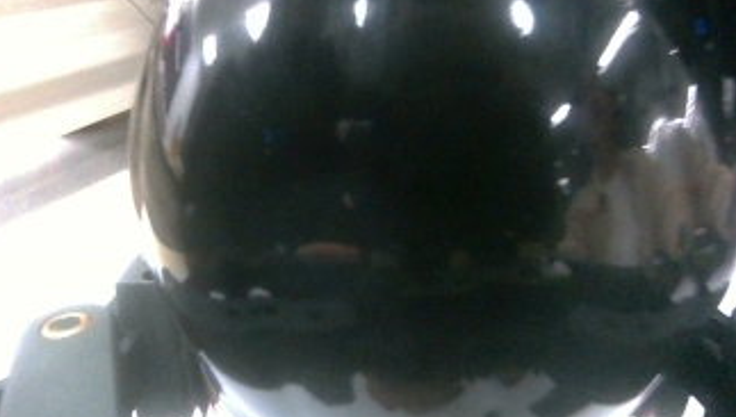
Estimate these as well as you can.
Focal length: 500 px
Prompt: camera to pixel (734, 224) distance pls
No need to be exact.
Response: ~0.06 m

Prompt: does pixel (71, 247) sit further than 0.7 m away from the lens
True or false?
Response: False

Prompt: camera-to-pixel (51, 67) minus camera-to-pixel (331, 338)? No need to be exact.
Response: ~1.22 m

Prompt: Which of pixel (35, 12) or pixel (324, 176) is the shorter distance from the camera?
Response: Pixel (324, 176)

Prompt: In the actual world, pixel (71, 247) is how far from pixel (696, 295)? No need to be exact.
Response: ~0.34 m

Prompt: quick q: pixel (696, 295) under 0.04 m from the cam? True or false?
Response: False

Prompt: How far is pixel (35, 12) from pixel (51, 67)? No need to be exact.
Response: ~0.15 m

